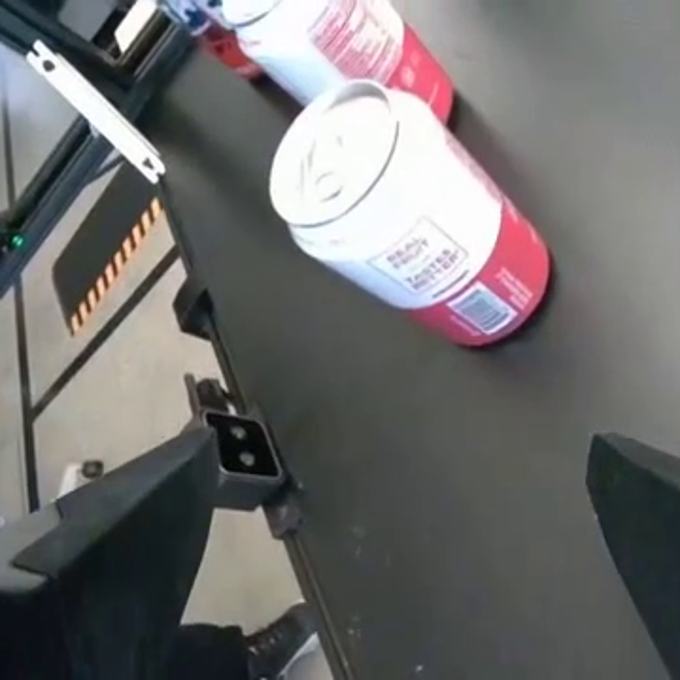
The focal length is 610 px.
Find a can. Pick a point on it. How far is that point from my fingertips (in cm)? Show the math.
Where the fingertips would meet: pixel (408, 448), depth ≈ 10.9 cm
Can: pixel (393, 208), depth ≈ 19.9 cm
Ahead = object depth - fingertip depth = 19.9 - 10.9 = 9.0 cm
Right of the fingertips ≈ 0.4 cm
Down from the fingertips ≈ -6.3 cm
Total distance = √(ahead² + right² + down²) = √(9.0² + 0.4² + (-6.3)²) = 11.0 cm
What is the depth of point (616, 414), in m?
0.242
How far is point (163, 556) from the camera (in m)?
0.081
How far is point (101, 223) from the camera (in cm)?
251.7
